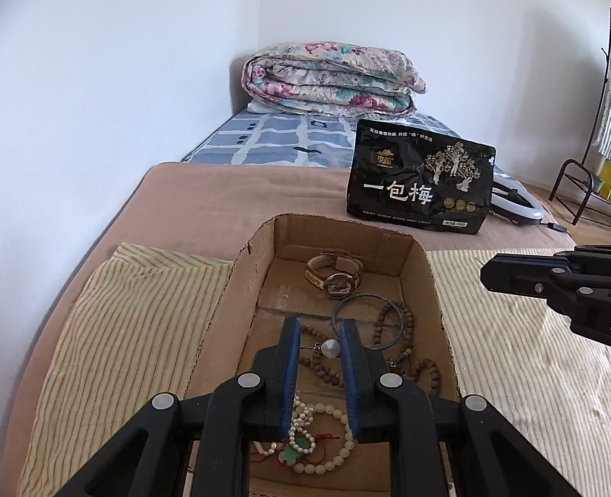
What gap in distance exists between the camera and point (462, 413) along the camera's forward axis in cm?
5.9

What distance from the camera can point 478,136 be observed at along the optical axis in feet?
5.133

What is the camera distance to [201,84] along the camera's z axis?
698mm

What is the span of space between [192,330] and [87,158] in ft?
1.077

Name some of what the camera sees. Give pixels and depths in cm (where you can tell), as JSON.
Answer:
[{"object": "pearl stud", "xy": [331, 349], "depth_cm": 13.4}, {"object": "open cardboard box", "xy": [244, 287], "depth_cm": 26.1}, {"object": "watch", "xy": [335, 276], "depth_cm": 28.9}, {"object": "bangle", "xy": [367, 295]}]

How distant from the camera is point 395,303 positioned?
0.291 metres

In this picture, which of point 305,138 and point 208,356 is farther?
point 305,138

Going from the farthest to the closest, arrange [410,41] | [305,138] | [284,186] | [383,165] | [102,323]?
[410,41]
[305,138]
[284,186]
[383,165]
[102,323]

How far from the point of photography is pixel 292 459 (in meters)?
0.160

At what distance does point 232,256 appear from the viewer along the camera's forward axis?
35.2 centimetres

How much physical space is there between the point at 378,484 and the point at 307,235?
269 mm

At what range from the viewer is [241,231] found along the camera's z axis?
396 millimetres

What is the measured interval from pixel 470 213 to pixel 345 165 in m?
0.315

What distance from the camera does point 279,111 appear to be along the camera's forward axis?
3.481ft

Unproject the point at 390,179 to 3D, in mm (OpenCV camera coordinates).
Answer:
(130, -107, 410)

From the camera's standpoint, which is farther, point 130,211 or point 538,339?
point 130,211

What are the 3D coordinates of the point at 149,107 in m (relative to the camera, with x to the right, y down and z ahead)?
(-0.331, -0.299, 0.472)

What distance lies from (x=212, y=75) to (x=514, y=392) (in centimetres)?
105.7
